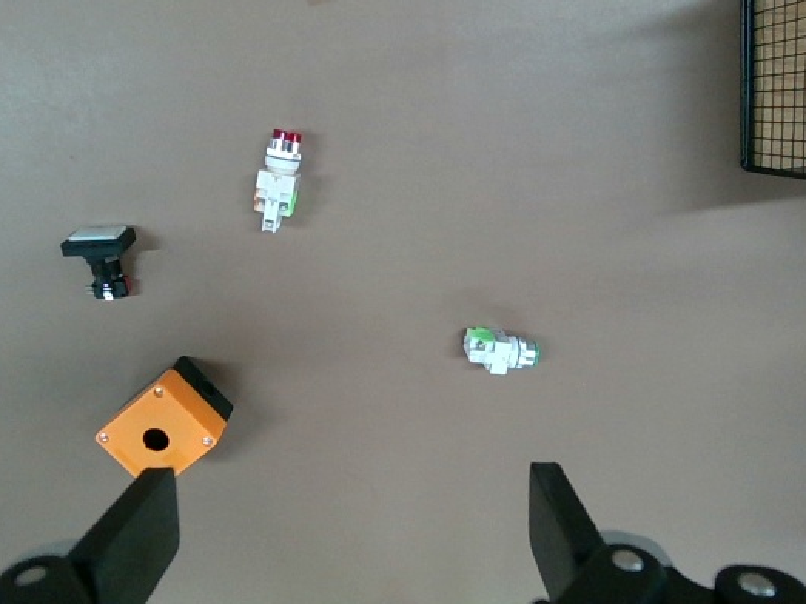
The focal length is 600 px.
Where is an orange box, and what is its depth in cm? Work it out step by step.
Location: (168, 427)
Edges: (137, 394), (198, 460)
Span in the image = sqrt((198 - 137)^2 + (460 - 394)^2) = 90 px
Actual span: about 7.4 cm
Distance = focal length * actual span / span in the image = 600 * 7.4 / 90 = 49.3 cm
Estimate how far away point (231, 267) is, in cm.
53.1
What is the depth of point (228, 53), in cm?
48.9
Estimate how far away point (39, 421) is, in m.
0.559
